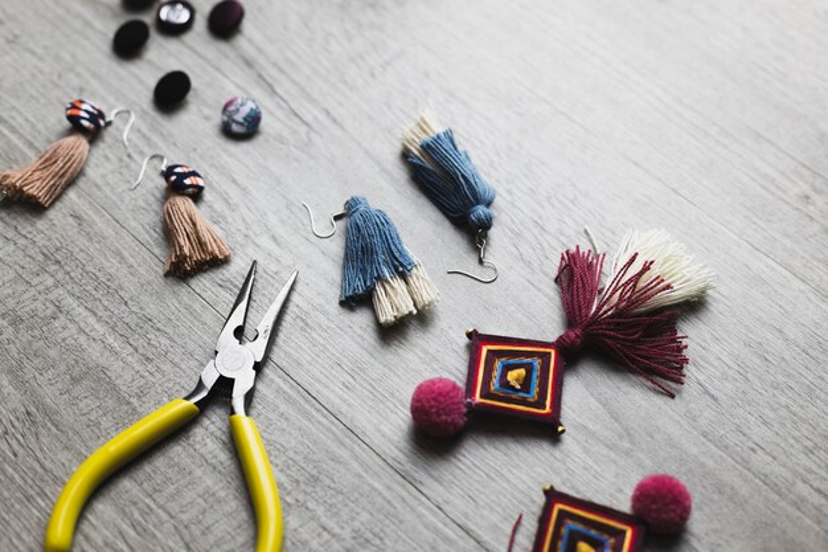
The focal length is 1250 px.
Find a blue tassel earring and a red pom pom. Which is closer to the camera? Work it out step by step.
Blue tassel earring: at (451, 184), depth: about 45.3 cm
Red pom pom: at (438, 407), depth: about 40.3 cm
Compare the depths: 40.3 < 45.3
Answer: red pom pom
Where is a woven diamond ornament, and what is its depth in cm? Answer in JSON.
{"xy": [515, 377], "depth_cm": 41.4}
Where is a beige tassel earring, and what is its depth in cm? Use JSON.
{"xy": [187, 223], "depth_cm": 44.2}
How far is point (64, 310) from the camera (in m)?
0.432
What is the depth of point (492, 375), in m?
0.417
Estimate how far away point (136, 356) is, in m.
0.423
